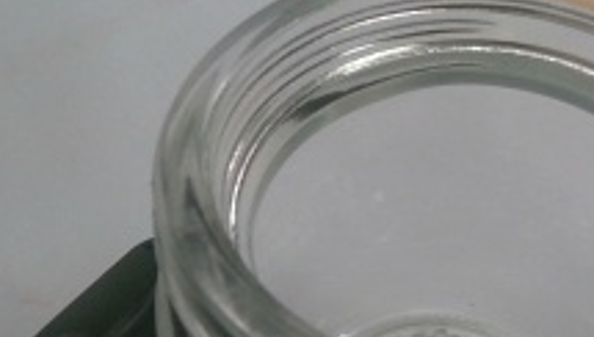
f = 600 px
Question: Depth of the point at (6, 274) from the viewer? A rough figure will do.
Answer: 211 millimetres

Question: Does the point at (12, 45) or the point at (62, 269) sit farther from the camera?
Answer: the point at (12, 45)

Question: Estimate the distance that separates the point at (62, 167) and the point at (12, 45). A rough figure will do.
Answer: 86 millimetres

Question: How far off is the point at (15, 40) from whoever took this picture? A rough figure will do.
Answer: 300 millimetres

Question: What distance separates the point at (53, 26) from the camera? A rough figure will do.
Answer: 306 millimetres

Question: Checking: how far is the point at (62, 167) from my camera right now? A rough figure will do.
Answer: 242 millimetres

